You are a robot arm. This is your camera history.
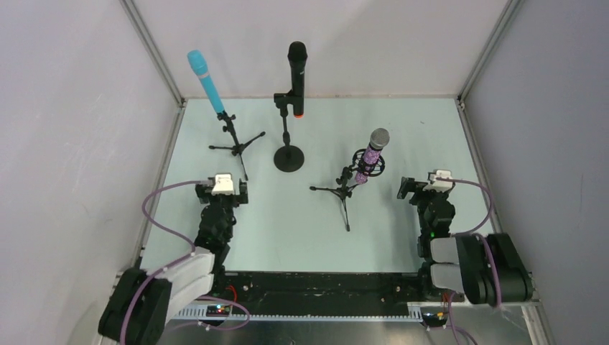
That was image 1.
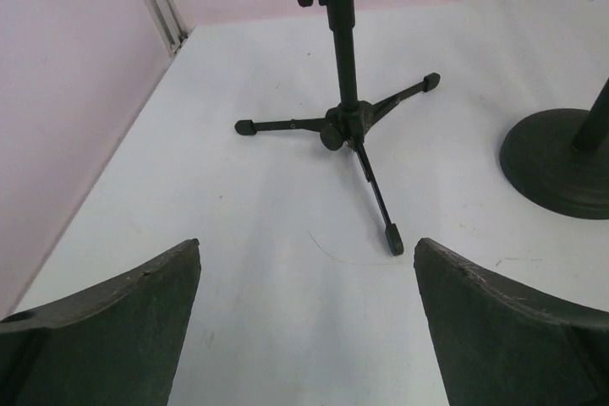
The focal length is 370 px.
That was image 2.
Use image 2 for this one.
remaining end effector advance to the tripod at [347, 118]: 16.8 centimetres
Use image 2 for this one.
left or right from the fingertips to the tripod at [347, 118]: Right
